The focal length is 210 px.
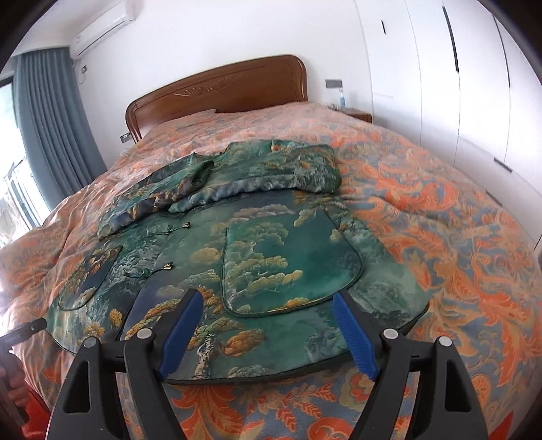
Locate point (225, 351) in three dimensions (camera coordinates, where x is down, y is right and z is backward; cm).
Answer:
(9.4, -3.3, -14.6)

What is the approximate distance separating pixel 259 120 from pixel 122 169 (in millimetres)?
919

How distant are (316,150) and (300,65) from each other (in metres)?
1.691

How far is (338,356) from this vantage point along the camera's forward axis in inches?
4.78

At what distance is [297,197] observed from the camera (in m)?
0.322

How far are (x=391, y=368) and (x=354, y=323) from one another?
0.030 metres

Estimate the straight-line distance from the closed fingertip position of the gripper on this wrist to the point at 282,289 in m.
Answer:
0.057

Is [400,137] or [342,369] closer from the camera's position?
[342,369]

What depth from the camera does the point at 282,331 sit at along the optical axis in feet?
0.496

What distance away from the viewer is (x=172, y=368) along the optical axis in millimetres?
62

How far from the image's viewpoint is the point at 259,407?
0.129 m

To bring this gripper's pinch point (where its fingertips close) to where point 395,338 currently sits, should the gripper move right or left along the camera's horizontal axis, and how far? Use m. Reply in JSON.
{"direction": "right", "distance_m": 0.050}

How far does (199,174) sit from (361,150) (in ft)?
1.313

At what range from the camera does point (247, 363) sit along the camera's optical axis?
0.135 metres

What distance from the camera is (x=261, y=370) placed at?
12.8 centimetres

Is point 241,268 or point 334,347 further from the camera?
point 241,268

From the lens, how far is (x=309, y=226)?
0.815ft

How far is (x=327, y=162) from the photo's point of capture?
1.301ft

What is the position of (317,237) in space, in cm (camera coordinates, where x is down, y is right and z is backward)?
(0.4, 5.7, -23.0)

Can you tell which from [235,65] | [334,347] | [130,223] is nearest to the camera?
[334,347]

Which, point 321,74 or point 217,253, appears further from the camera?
point 321,74

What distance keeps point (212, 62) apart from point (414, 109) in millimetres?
1838

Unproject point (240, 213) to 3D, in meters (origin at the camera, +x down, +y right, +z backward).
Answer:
(-0.029, -0.038, -0.302)

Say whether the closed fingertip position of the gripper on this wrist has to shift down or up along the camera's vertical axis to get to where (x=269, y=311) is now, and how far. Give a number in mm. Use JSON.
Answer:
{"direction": "down", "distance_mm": 29}

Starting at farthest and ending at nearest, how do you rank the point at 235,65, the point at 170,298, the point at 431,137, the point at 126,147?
the point at 126,147
the point at 235,65
the point at 431,137
the point at 170,298

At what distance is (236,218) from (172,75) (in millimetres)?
2079

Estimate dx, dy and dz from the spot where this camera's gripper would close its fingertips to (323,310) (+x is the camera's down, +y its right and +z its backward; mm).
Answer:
(25, 44, -26)
